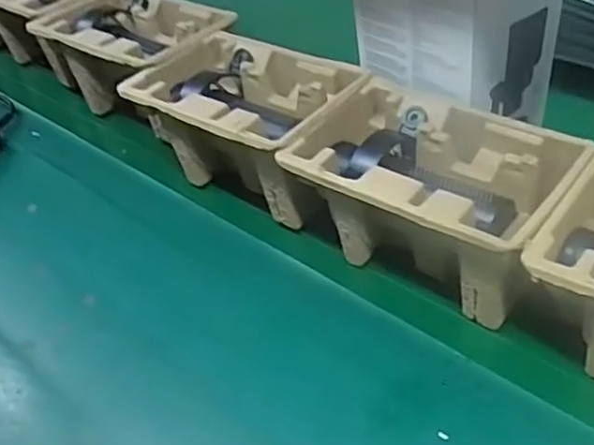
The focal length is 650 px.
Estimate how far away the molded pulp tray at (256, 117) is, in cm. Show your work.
Opposite edges: (117, 91), (366, 75)
Actual size ≈ 26.1 cm
Size in pixels = √((366 - 117)² + (91 - 75)²) = 250 px
Depth = focal length × actual size / size in pixels = 650 × 26.1 / 250 = 67.9 cm
